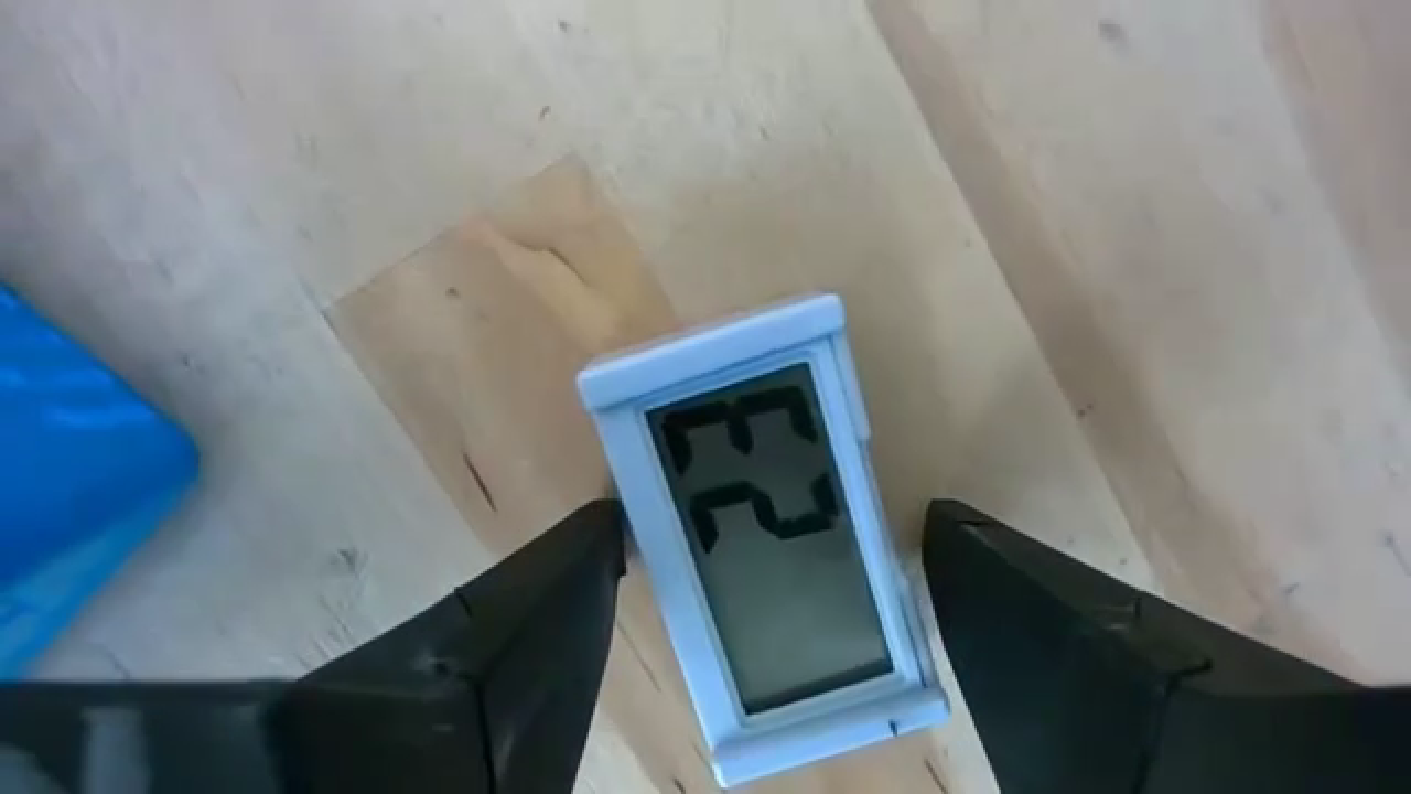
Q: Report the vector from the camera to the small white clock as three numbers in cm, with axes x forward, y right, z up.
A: (9.4, 0.2, -0.1)
